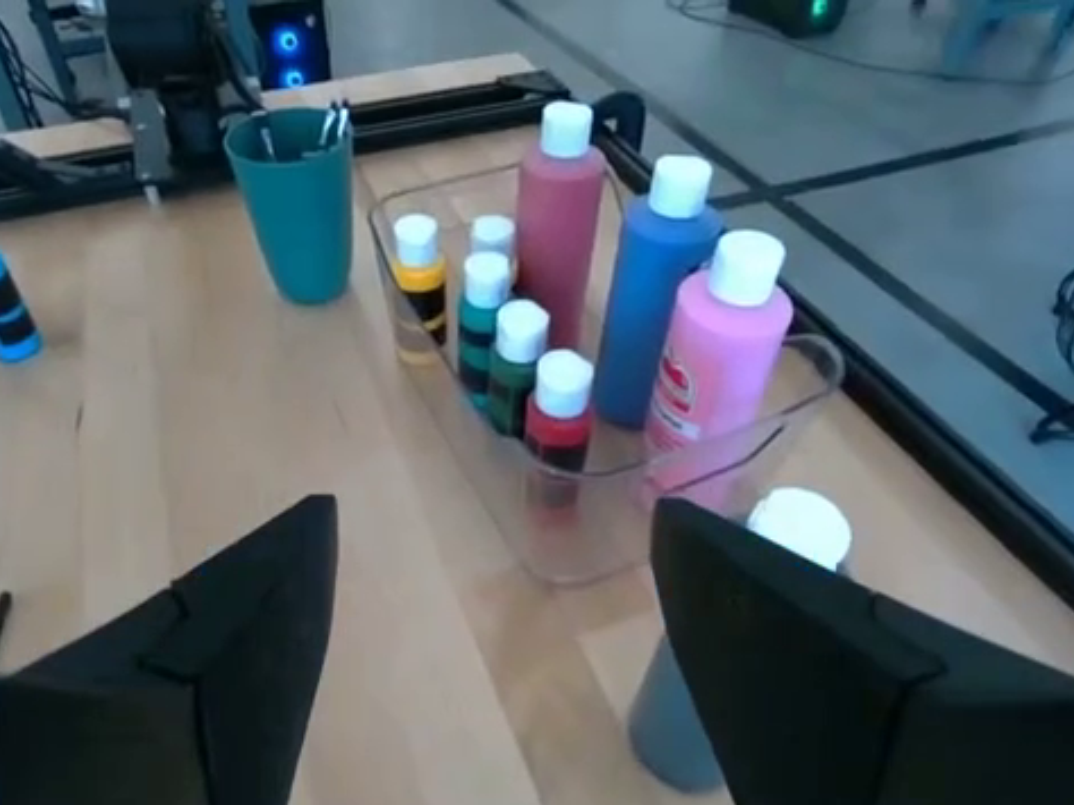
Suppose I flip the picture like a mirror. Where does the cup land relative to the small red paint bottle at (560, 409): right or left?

right

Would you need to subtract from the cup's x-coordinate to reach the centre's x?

no

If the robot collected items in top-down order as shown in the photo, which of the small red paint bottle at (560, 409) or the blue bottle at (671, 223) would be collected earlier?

the blue bottle

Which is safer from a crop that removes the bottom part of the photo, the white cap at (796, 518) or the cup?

the cup

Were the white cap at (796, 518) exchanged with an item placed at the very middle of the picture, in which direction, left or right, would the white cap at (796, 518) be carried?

left

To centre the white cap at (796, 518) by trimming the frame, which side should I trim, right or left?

left

